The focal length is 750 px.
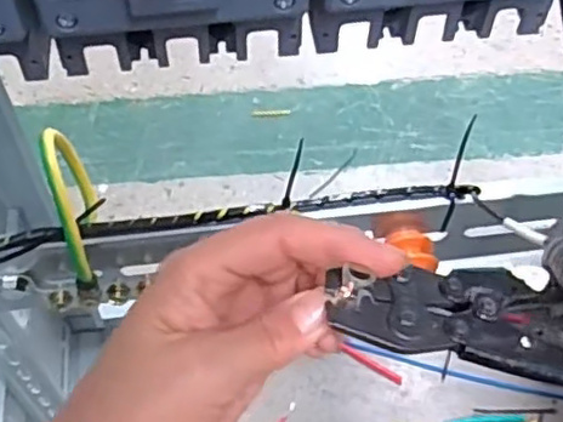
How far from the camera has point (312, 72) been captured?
3.570 ft

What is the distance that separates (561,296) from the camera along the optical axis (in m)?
0.303

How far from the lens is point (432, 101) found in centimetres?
106.5

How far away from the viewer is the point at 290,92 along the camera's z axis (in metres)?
1.073

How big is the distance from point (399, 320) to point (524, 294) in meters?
0.059

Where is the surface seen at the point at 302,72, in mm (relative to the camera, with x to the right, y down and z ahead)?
(31, -200, 1085)

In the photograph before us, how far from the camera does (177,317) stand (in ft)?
0.898

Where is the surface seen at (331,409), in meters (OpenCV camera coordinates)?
(0.055, 0.217, 0.824)

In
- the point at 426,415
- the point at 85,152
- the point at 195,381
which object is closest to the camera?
the point at 195,381

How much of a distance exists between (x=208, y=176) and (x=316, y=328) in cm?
73.6

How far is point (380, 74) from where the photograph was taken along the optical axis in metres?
1.093

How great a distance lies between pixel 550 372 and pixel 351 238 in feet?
0.303

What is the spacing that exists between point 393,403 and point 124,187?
17.12 inches

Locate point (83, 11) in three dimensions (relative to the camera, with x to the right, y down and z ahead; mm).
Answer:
(-54, -55, 206)

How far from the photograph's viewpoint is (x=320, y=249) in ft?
0.888

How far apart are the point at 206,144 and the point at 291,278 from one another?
0.732 meters

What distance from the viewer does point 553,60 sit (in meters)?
1.095

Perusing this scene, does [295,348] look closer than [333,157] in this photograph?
Yes

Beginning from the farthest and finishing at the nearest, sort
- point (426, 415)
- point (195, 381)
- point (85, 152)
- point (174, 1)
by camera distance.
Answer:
point (85, 152) → point (426, 415) → point (195, 381) → point (174, 1)

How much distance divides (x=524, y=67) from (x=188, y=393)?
3.147ft

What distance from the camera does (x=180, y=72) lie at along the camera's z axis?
107.5cm

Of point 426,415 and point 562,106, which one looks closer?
point 426,415

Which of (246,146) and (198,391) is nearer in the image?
(198,391)
